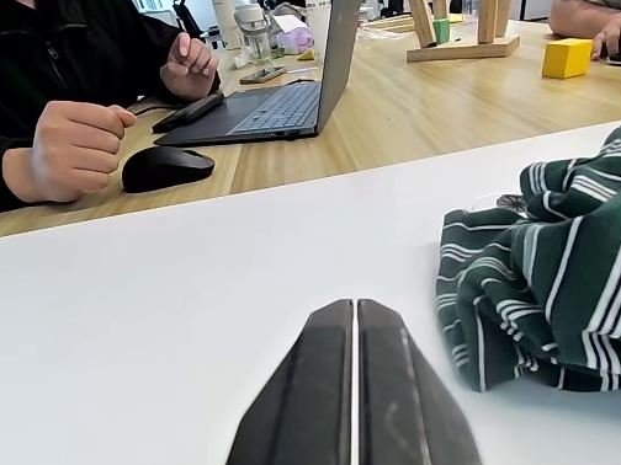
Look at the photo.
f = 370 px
Query: Is the striped fabric located at [595, 292] down or up from the laptop located at [291, 111] as it appears in the image?
Result: Down
Query: right or left: where does the laptop located at [291, 111] have to go to get to the striped fabric located at [595, 292]?
Result: Right
Query: Toward which side of the frame must the yellow block located at [568, 55] be moved to get to the laptop located at [291, 111]? Say left or right.
Result: Left
Query: Which vertical direction in the image is the yellow block located at [568, 55] from the striped fabric located at [595, 292]? Answer up or down.
Result: Up
Query: Based on the photo, is the yellow block located at [568, 55] narrow enough to grip with fingers that open to 10 centimeters?
Result: Yes
Query: in terms of distance from the camera, is the striped fabric located at [595, 292] farther or closer than the laptop located at [291, 111]?
Result: Closer
